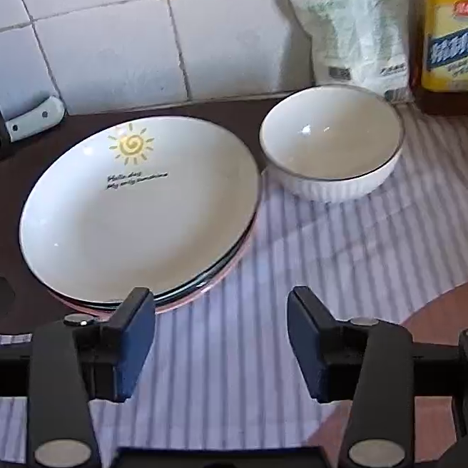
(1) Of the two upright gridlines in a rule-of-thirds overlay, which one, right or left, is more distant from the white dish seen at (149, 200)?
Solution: right
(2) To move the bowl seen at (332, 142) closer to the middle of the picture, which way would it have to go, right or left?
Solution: left
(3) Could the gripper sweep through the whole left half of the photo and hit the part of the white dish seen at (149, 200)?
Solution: yes
